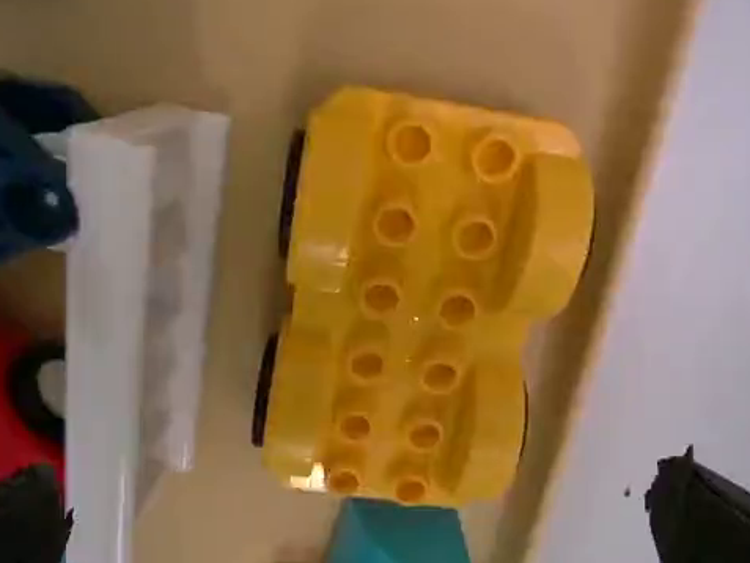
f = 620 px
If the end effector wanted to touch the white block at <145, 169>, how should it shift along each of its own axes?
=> Left: 3.7 centimetres; up: 4.2 centimetres; forward: 3.3 centimetres
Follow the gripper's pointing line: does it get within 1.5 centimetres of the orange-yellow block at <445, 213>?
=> No
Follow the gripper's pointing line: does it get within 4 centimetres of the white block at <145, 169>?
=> No
